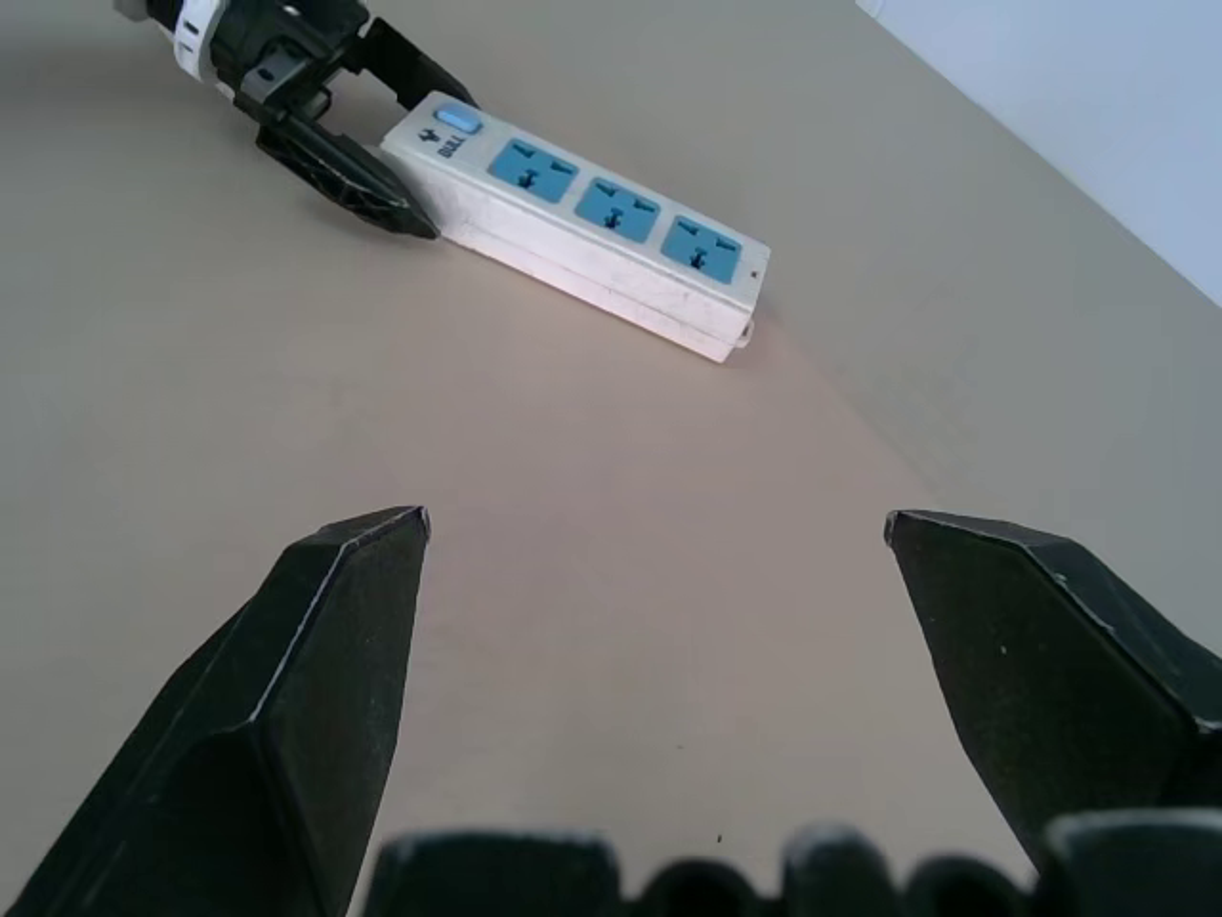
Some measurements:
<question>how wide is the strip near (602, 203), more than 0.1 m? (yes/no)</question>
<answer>no</answer>
